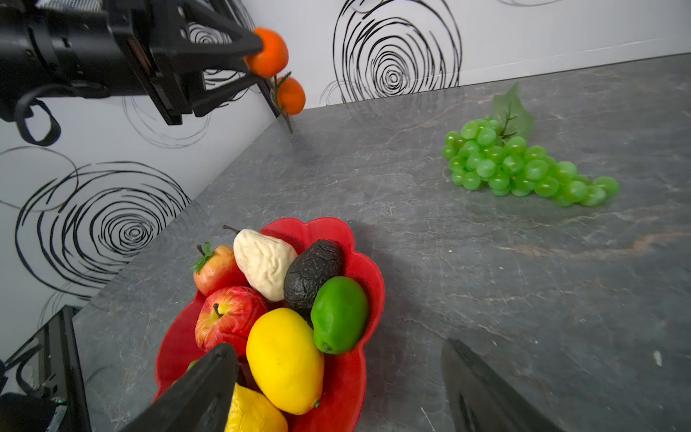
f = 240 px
If the camera rolled a half turn around its lens axis, which side of the image would the red apple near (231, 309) be on, right or left?
Right
If a hand at the photo's centre reaches for the red apple, does it go right or left?
Left
